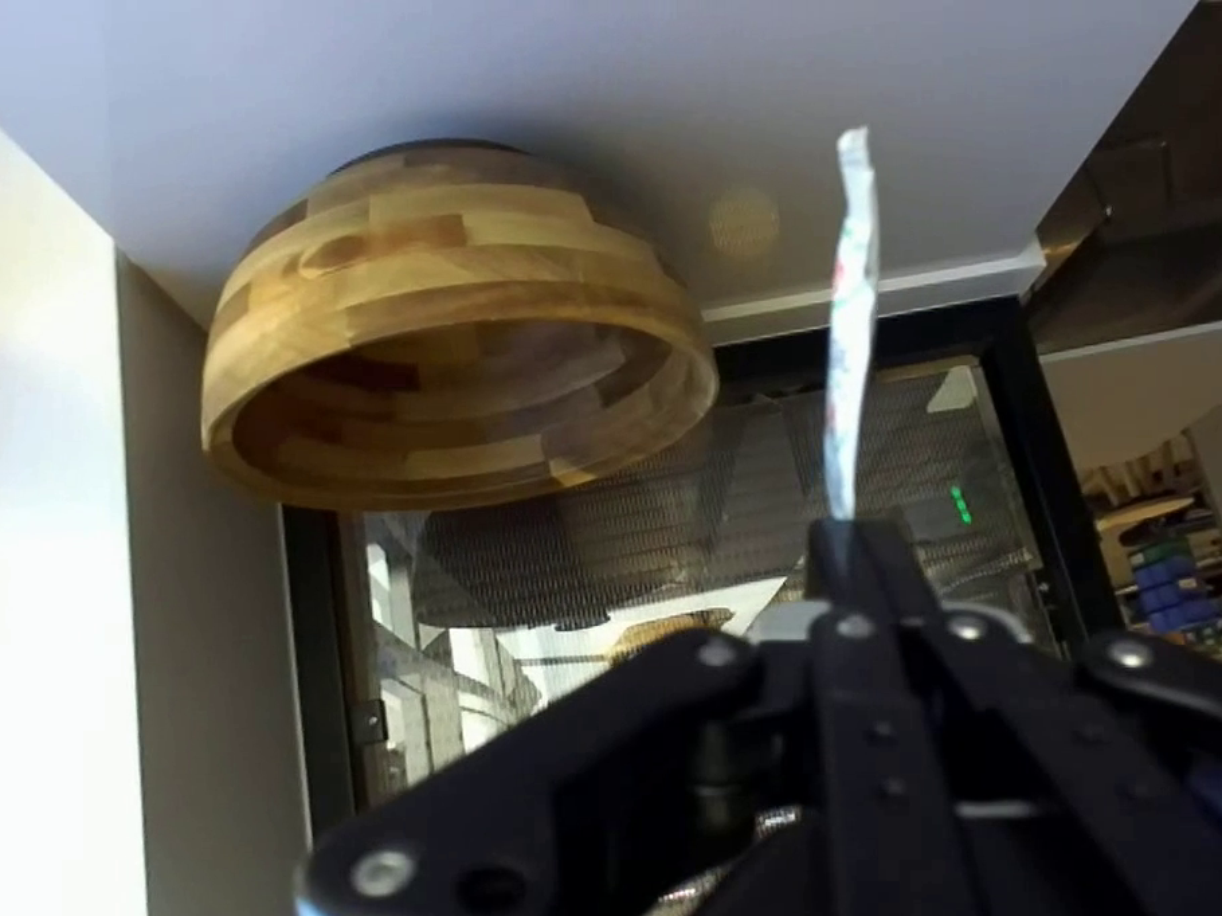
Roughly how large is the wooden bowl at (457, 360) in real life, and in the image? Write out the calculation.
Real size ≈ 24.7 cm
Edge pixels: (212, 326), (700, 326)
Size in the image = 700 - 212 = 488 px
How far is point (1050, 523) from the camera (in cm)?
82.5
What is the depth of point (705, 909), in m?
0.09
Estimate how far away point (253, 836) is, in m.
0.61
